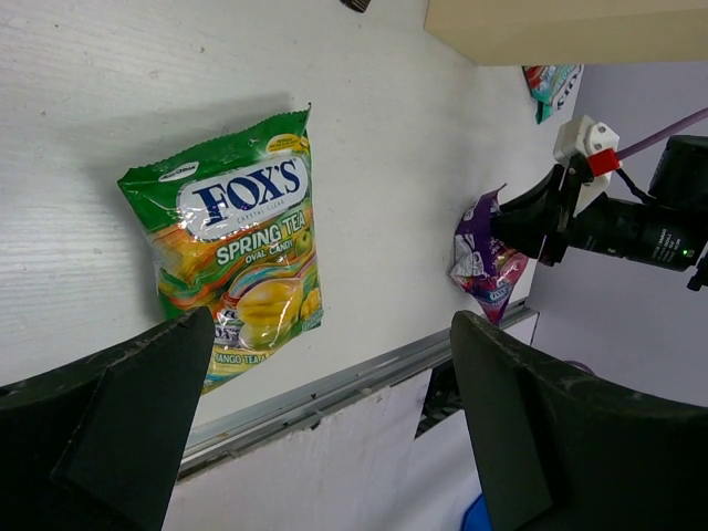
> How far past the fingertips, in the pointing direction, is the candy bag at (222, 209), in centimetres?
Approximately 9.2 centimetres.
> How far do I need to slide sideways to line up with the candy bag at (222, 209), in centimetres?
About 6.2 centimetres left.
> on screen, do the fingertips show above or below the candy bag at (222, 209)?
In the image, the fingertips are below the candy bag at (222, 209).
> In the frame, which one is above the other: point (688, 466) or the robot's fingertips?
The robot's fingertips appear above point (688, 466) in the frame.
